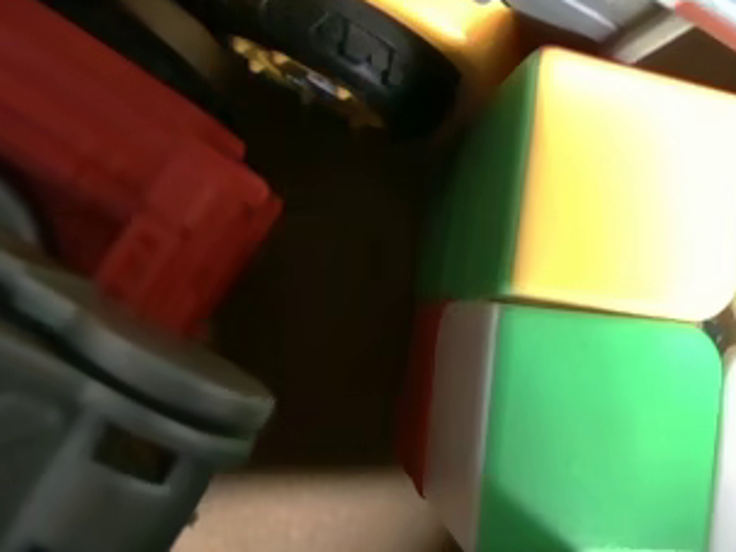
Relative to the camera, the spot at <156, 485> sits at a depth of 5.7 cm.
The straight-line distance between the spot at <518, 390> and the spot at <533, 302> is 0.8 cm.
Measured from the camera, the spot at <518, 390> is 6.8 cm away.
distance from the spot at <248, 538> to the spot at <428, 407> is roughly 4.7 cm
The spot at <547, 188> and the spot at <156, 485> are 3.9 cm apart.
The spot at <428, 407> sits 9.2 cm from the camera.
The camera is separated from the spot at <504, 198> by 7.2 cm.
